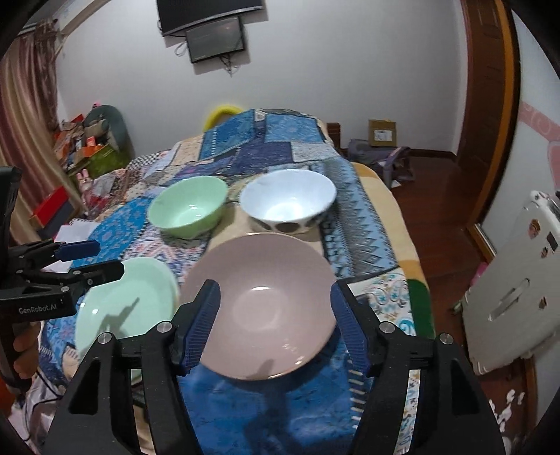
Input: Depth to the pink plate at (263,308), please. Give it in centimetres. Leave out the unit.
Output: 23.2
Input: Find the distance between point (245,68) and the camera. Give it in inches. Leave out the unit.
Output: 46.5
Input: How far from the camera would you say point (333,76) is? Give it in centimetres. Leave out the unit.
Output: 121.0
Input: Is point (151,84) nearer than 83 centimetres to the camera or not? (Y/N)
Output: N
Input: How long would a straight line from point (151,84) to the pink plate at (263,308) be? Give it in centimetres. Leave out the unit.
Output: 180.9
